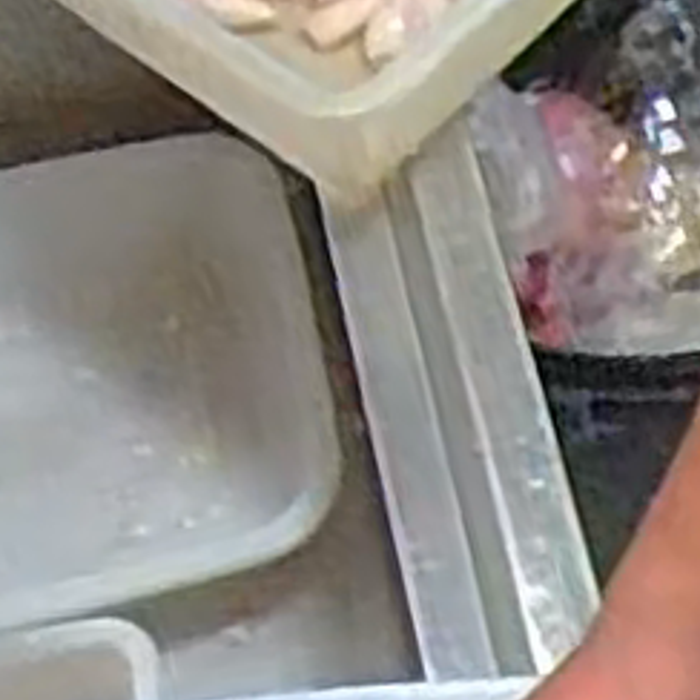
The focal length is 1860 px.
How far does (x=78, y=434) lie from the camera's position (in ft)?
3.29

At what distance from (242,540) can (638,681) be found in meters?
0.40

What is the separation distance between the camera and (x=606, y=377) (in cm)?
113.0

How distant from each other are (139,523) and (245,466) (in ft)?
0.20

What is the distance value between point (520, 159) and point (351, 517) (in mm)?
429

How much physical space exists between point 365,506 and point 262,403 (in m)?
0.09

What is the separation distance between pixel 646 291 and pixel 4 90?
525 mm

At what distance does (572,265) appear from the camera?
1.27 metres

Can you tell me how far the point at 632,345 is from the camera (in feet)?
3.85

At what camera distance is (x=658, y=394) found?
1.13 m

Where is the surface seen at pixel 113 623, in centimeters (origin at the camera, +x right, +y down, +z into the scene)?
(-10.8, 12.4, 87.7)

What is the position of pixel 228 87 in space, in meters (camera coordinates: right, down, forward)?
(-0.048, -0.102, 0.725)

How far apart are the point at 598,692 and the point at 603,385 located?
0.64 m

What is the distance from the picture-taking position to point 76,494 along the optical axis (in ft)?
3.21

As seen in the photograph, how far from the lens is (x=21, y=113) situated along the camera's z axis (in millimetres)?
949

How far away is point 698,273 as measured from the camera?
127.2 centimetres

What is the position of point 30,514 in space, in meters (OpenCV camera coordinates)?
(-0.163, 0.083, 0.974)

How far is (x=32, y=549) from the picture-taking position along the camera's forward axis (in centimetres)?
95.7
